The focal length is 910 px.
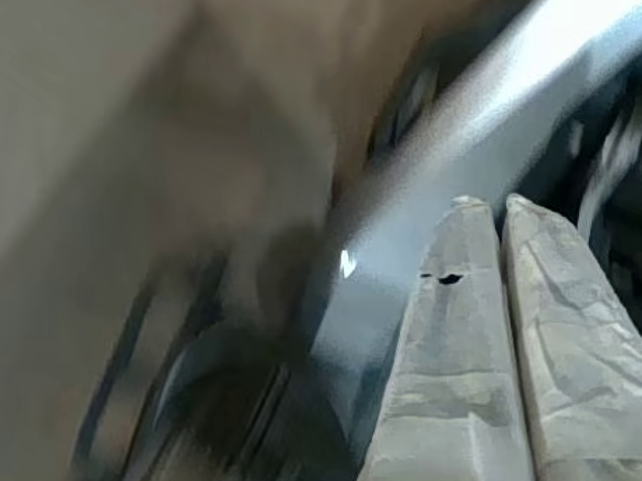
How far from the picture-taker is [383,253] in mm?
905

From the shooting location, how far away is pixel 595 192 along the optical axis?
88.6 cm

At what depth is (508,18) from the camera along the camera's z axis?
0.800 m

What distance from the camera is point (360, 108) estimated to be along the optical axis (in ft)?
3.614

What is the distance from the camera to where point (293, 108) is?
1112 mm

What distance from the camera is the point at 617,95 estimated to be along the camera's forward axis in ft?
2.689

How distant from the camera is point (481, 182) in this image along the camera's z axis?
0.833 metres

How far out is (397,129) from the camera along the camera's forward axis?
0.874m
